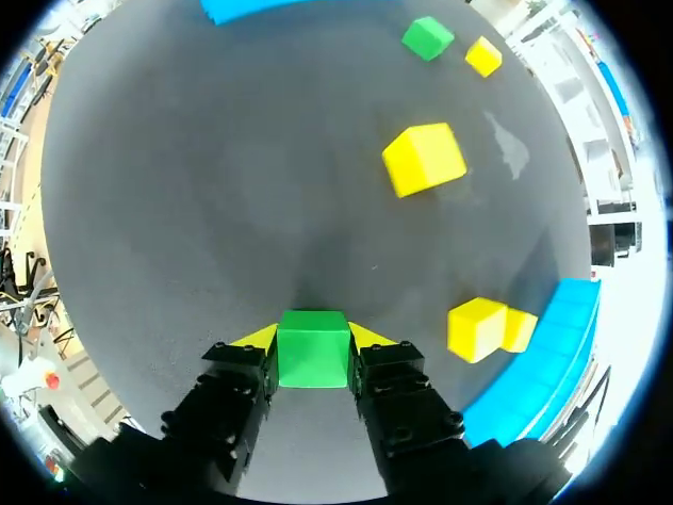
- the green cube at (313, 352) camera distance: 8.5 cm
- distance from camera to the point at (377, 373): 6.8 cm
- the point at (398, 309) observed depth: 12.5 cm
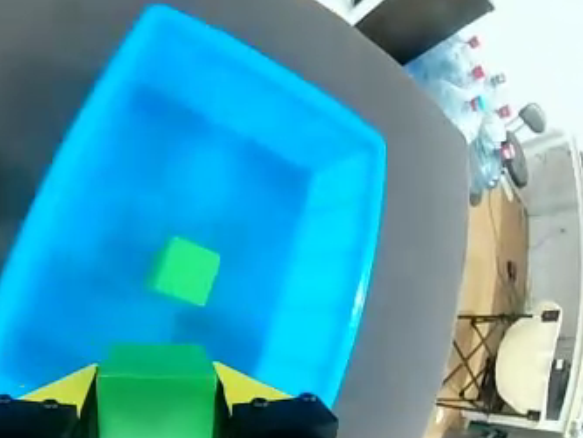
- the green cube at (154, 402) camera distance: 8.6 cm
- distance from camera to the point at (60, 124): 19.0 cm
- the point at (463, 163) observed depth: 45.3 cm
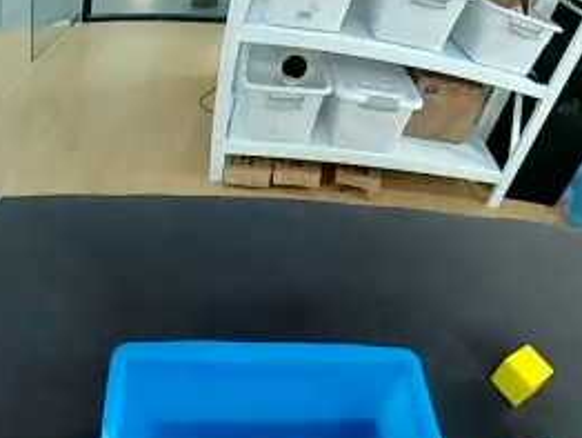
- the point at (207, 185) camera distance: 164.5 cm
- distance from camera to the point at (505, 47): 136.2 cm
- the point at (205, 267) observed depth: 37.4 cm
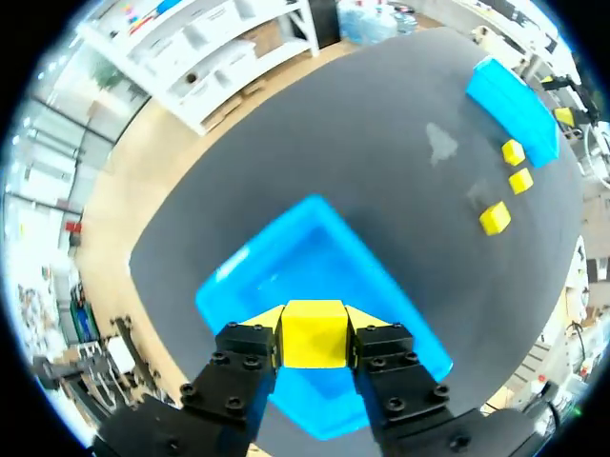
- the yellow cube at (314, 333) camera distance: 9.5 cm
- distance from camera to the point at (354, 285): 22.6 cm
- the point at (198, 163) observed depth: 28.2 cm
